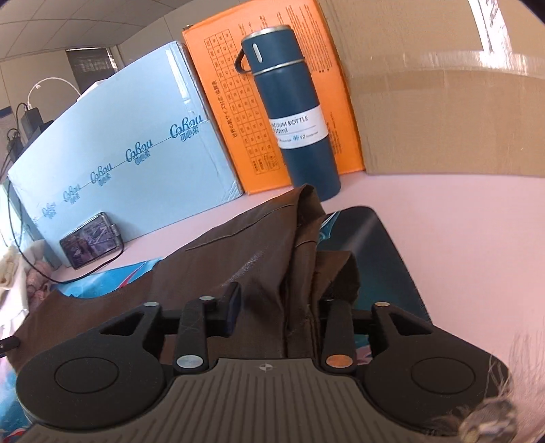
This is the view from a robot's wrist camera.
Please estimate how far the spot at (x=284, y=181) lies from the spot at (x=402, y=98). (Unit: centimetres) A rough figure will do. I'd say 22 centimetres.
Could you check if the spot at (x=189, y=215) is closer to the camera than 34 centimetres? no
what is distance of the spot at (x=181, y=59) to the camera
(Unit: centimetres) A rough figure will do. 30 centimetres.
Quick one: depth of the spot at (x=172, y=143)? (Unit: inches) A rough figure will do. Roughly 14 inches.
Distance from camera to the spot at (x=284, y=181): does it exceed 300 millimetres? yes
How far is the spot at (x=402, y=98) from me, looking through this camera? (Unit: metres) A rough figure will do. About 0.25 metres.
